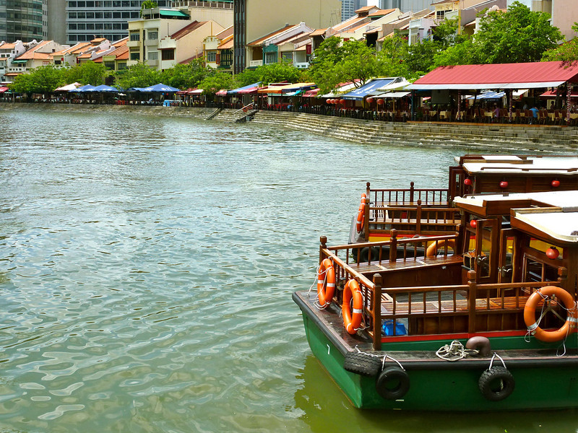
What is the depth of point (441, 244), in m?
9.37
